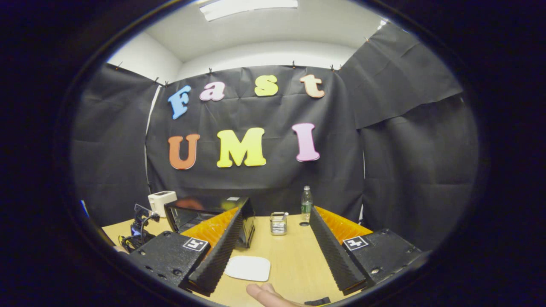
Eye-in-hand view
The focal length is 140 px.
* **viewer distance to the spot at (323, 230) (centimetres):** 9.6
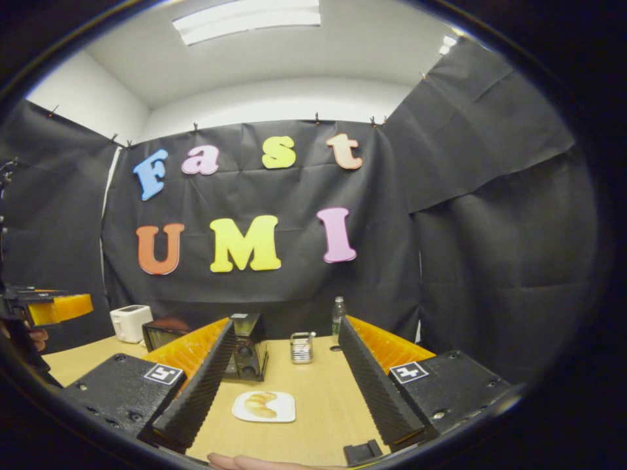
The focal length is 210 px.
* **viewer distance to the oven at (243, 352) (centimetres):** 41.0
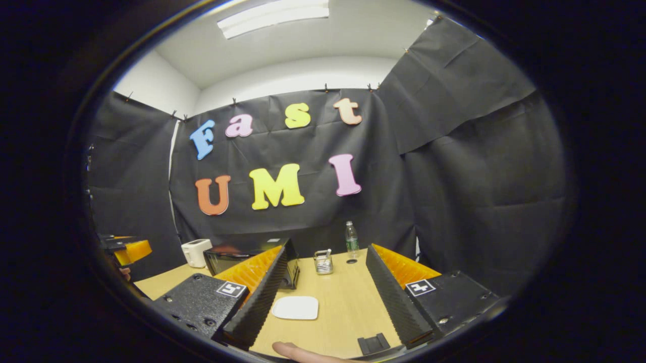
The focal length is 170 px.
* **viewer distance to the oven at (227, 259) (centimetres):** 44.5
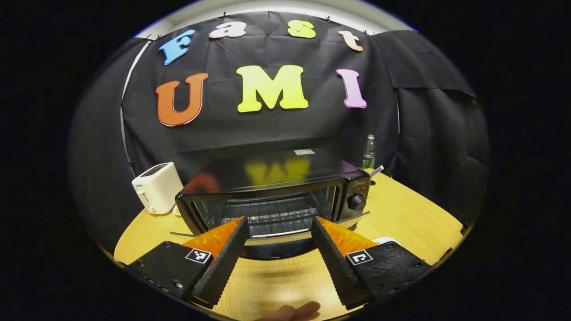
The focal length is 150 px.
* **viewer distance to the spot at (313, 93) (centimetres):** 58.5
